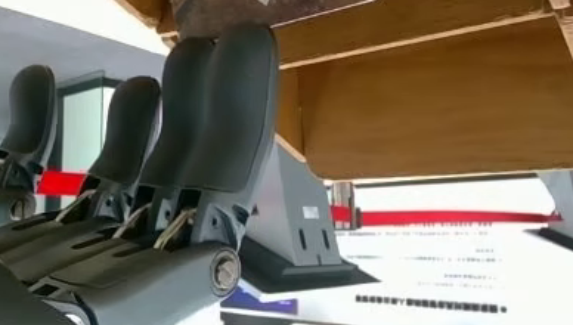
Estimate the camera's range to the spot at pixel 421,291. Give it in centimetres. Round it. Somewhere near 643 cm.
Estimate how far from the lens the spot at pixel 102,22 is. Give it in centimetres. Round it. The camera is 47 cm from the spot at pixel 102,22.
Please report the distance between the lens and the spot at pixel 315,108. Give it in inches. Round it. Maybe 9 in.
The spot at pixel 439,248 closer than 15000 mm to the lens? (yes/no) yes
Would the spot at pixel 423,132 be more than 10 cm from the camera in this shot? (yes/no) yes
